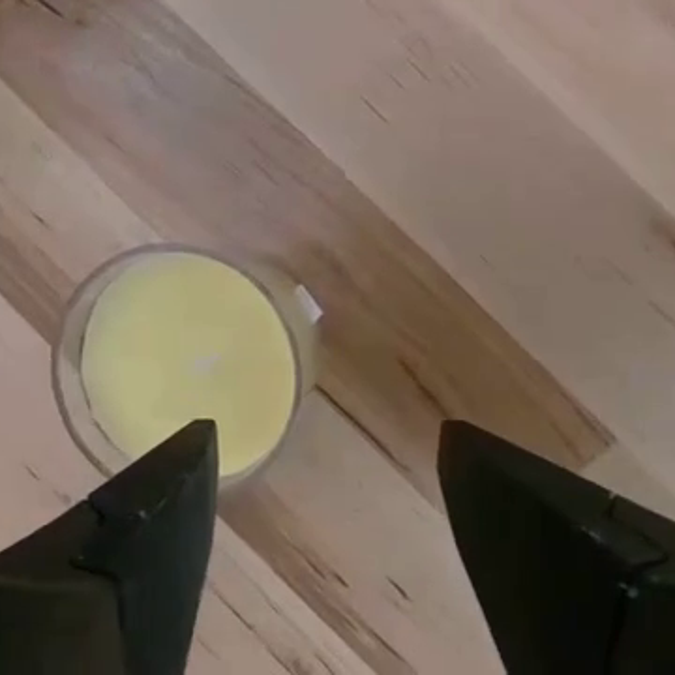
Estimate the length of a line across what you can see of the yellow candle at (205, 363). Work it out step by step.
Physical span ≈ 4.4 cm
Opposite edges: (83, 338), (294, 381)
Apparent span = √((294 - 83)² + (381 - 338)²) = 215 px
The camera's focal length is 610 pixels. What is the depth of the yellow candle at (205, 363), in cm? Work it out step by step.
Depth = focal length × physical span / apparent span = 610 × 4.4 / 215 = 12.5 cm
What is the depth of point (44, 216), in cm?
16.5
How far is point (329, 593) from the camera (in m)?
0.16
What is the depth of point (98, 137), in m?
0.16
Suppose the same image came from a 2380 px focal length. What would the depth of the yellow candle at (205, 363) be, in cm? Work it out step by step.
Depth = focal length × physical span / apparent span = 2380 × 4.4 / 215 = 48.7 cm
